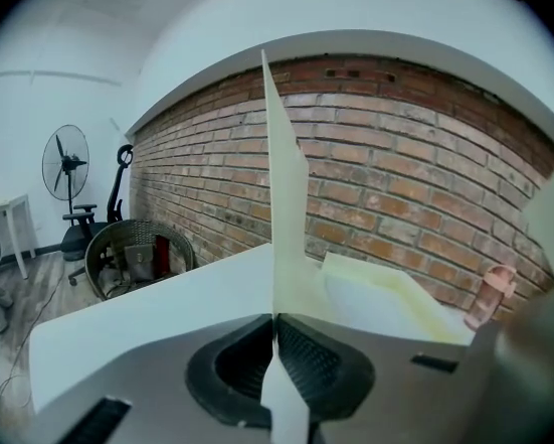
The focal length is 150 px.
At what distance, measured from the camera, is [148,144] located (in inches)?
42.11

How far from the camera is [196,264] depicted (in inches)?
30.56

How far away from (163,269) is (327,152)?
1132mm

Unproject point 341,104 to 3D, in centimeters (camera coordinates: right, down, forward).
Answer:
(19.8, -36.7, 39.3)

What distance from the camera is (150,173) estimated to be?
1035mm

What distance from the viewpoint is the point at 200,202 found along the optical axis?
0.712m

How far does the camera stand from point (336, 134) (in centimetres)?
41.2

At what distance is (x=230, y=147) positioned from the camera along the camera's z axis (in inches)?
23.61

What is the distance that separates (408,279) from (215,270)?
0.479 meters

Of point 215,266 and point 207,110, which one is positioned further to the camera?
point 207,110

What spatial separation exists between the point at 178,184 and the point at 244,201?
0.539m

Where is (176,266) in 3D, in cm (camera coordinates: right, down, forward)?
(-66.6, 28.3, 86.0)

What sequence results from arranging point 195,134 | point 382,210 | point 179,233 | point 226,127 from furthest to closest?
point 179,233 > point 195,134 > point 226,127 > point 382,210

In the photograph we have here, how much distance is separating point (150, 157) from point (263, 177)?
1226 millimetres

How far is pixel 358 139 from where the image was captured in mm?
384

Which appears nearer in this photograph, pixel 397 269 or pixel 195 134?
pixel 397 269

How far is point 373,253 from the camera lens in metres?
0.386

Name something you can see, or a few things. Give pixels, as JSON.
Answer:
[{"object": "cover", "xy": [287, 201]}, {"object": "standing fan", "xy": [68, 161]}]
